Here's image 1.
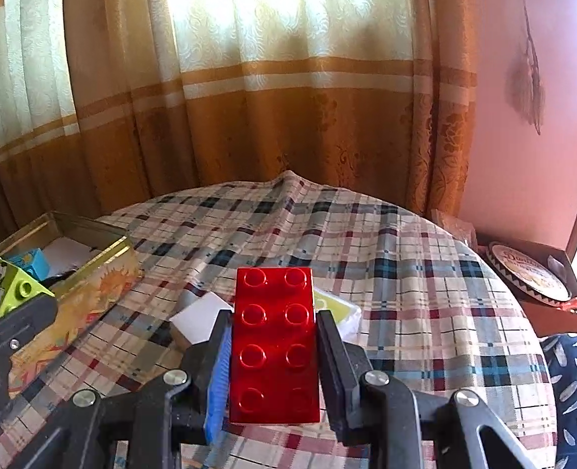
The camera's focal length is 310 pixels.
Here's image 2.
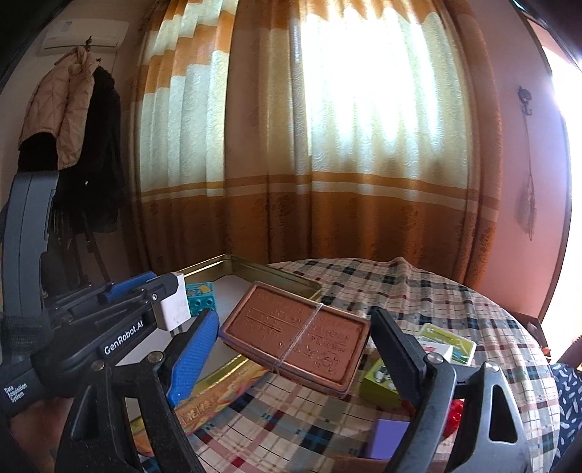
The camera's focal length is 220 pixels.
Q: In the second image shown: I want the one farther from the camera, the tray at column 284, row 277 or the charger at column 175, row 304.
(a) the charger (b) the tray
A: (b) the tray
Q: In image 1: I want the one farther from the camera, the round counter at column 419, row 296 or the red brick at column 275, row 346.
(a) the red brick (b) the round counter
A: (b) the round counter
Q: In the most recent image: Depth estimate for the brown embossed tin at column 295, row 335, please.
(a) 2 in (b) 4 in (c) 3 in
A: (b) 4 in
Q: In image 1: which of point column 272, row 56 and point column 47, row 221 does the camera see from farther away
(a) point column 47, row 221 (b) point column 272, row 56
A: (b) point column 272, row 56
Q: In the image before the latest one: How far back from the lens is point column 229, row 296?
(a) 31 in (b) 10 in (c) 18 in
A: (b) 10 in
